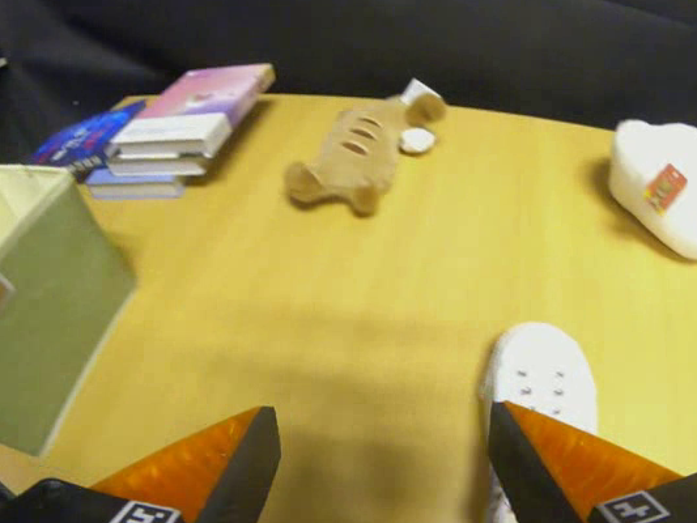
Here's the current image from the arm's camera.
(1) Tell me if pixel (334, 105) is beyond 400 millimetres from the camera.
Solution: yes
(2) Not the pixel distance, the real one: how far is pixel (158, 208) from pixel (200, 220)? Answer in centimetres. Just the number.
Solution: 8.1
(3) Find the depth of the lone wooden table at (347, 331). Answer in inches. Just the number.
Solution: 15.0
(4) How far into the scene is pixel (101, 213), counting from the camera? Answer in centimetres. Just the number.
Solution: 55.6
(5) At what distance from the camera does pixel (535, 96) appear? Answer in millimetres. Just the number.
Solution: 668
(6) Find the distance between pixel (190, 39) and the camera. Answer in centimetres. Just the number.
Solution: 72.4
